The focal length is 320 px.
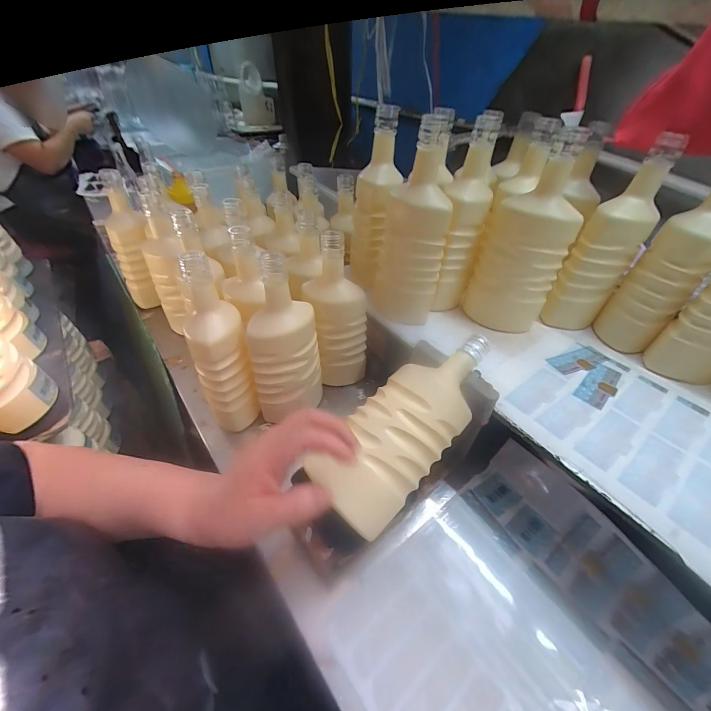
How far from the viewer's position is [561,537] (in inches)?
15.03

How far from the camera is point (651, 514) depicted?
29.0cm

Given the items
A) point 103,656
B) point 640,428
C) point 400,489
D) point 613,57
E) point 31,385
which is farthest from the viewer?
point 613,57

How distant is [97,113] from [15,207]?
0.434 meters

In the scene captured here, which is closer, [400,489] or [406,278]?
[400,489]

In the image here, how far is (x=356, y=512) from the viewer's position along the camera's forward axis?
12.04 inches

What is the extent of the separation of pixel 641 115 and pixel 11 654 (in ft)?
2.304

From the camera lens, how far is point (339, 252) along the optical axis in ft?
1.351

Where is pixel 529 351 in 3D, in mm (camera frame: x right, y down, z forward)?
(251, -5, 456)

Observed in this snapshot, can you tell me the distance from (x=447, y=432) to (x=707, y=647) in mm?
277

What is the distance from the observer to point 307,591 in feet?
1.082

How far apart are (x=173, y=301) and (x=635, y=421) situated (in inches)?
27.16

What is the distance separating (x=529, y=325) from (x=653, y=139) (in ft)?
0.815

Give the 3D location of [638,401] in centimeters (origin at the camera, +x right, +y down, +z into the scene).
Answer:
(34.9, 5.7, 39.0)

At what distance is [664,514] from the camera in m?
0.290

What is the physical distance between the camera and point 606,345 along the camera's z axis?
1.547 feet

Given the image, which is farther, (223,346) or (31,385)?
(31,385)

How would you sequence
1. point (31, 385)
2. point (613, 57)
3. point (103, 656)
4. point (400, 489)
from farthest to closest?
point (613, 57) → point (31, 385) → point (400, 489) → point (103, 656)

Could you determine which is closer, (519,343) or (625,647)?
(625,647)

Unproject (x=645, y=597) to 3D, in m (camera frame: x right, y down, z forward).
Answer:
(0.298, 0.248, 0.325)

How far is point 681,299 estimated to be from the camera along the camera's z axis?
0.403 meters

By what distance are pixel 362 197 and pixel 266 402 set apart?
1.092ft

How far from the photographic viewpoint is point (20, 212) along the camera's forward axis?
1.105 metres
